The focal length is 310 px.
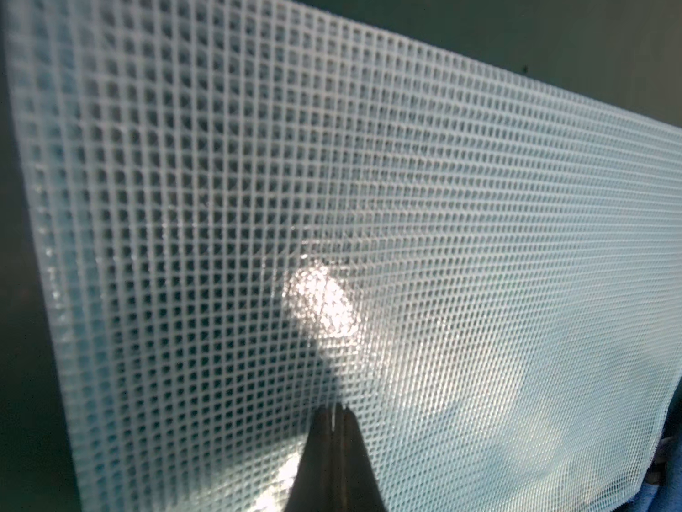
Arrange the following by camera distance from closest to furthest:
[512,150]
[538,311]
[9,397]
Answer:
1. [9,397]
2. [512,150]
3. [538,311]

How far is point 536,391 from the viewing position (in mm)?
140

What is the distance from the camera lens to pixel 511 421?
0.457 ft

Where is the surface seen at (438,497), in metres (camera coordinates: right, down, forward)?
(0.043, 0.100, 0.135)

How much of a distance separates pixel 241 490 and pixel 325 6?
0.396 feet

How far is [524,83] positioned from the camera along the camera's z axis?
0.090 metres

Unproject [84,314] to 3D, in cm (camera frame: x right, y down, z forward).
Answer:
(-5.2, 1.1, 6.2)

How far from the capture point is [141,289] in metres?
0.065

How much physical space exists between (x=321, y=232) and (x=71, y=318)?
0.180ft

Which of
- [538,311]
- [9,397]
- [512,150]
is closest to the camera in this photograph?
[9,397]

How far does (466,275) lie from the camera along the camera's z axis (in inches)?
4.04

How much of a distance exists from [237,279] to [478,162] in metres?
0.074

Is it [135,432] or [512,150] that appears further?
[512,150]

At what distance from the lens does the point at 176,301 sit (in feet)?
0.225

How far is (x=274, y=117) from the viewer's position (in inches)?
2.62

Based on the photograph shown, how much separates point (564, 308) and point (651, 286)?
66mm

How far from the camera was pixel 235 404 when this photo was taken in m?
0.082

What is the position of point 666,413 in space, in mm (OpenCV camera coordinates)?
(243, 110, 228)

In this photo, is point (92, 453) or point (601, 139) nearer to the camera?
point (92, 453)

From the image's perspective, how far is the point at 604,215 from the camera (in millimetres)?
121

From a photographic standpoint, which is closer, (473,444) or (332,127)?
(332,127)

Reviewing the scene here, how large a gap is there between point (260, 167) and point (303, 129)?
0.50 inches

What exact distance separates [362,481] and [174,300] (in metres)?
0.055
